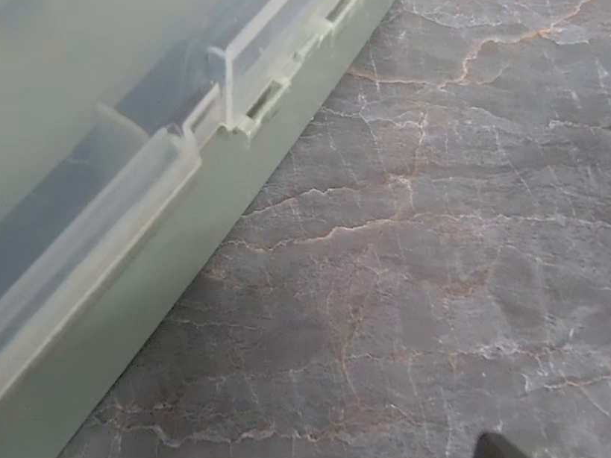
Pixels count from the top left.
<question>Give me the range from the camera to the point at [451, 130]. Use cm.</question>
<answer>Approximately 27.7 centimetres</answer>
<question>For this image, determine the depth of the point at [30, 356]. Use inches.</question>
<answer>Approximately 3.5 inches</answer>
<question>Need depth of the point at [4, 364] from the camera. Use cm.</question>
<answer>Approximately 8.4 centimetres</answer>
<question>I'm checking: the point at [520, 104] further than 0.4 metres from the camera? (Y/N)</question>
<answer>N</answer>
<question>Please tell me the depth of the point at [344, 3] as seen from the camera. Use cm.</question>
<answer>Approximately 15.0 centimetres</answer>
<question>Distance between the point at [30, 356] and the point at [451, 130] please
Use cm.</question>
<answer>Approximately 23.8 centimetres</answer>
